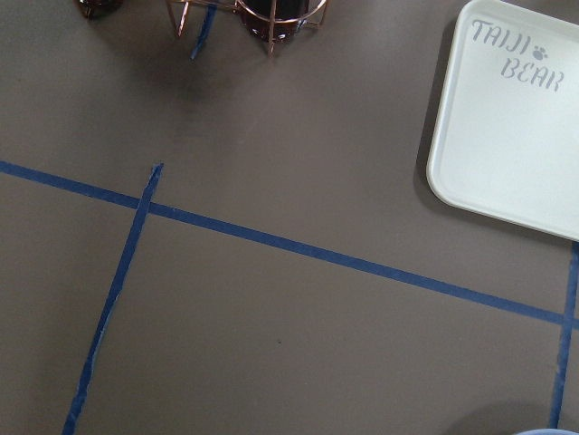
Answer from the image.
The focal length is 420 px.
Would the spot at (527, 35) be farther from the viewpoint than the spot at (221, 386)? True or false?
true
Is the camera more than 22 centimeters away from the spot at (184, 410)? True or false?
true
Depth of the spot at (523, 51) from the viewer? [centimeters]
roughly 42.7 centimeters
